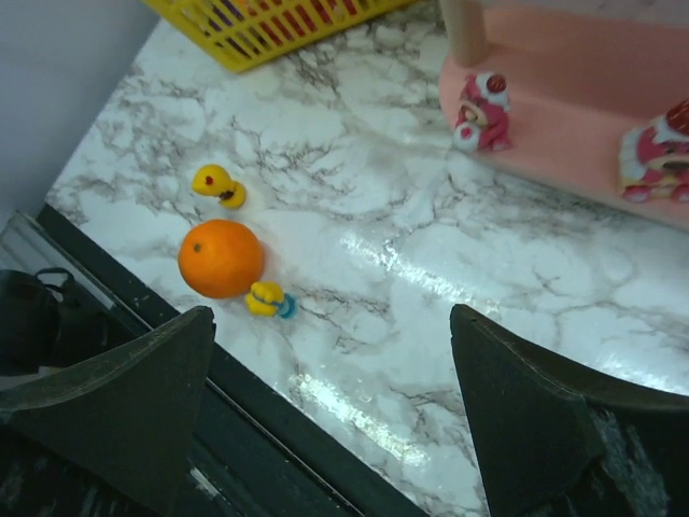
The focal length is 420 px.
At full length, the small yellow duck toy near (213,182) measures close to 6 cm.
The small yellow duck toy near (213,182) and the orange ball near (221,252) are 9 cm apart.
Width-wise, the orange ball near (221,252) comes in at 7 cm.
Edge to edge, the small yellow duck toy near (213,182) spans 3 cm.
The distance between the camera and the orange ball near (221,252) comes out to 37 cm.
